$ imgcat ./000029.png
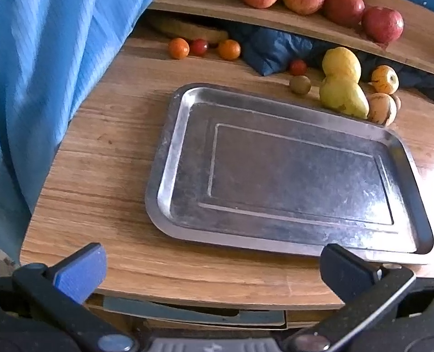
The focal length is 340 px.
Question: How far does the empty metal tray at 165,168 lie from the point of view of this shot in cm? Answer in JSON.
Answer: {"value_cm": 29.6}

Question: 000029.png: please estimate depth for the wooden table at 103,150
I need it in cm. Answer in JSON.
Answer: {"value_cm": 31.2}

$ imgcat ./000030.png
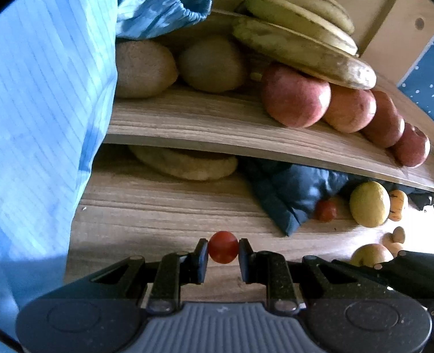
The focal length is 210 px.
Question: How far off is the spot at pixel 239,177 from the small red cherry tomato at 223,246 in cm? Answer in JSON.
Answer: {"value_cm": 9.1}

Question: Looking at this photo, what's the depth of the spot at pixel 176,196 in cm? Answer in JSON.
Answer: {"value_cm": 19.5}

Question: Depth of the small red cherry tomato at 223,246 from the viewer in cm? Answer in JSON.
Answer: {"value_cm": 14.7}

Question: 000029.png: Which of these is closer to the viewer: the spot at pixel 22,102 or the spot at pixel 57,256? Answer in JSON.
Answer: {"value": "spot at pixel 57,256"}

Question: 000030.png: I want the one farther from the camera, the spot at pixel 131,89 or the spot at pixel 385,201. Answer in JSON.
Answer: {"value": "spot at pixel 385,201"}

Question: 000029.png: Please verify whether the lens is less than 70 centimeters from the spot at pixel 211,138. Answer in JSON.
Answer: {"value": true}

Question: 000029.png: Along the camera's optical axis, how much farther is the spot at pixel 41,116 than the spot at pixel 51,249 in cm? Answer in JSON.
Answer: {"value_cm": 7.0}

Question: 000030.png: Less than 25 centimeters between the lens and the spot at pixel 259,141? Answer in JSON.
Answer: {"value": true}

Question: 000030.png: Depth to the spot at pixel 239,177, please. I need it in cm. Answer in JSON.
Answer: {"value_cm": 22.1}

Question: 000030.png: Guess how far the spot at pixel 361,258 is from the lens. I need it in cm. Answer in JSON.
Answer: {"value_cm": 16.5}

